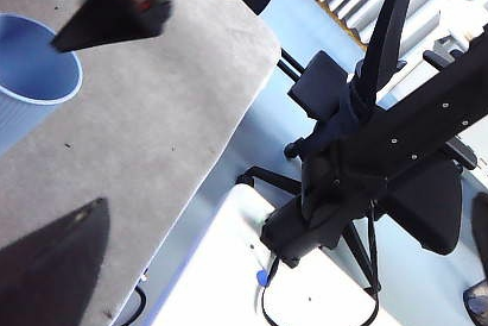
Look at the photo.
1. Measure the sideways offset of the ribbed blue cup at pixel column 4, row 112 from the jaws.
About 20.5 cm left, I think.
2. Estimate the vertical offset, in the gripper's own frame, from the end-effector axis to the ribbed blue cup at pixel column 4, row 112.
You'd move 6.9 cm down.
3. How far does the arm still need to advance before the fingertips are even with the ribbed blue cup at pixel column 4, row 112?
Roughly 24.5 cm ahead of the tips.
